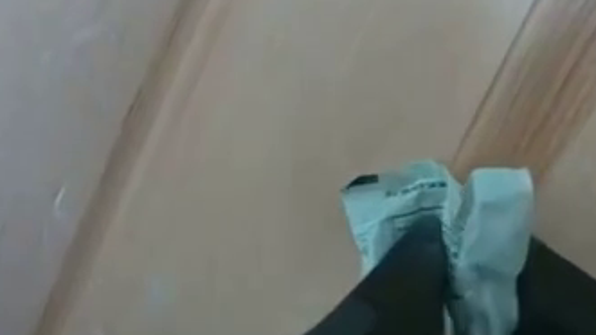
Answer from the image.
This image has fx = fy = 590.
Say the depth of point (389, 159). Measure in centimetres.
10
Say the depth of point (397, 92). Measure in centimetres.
10
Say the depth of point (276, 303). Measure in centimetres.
11
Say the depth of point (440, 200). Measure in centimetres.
10
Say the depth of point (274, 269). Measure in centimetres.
11
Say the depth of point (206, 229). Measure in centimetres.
11
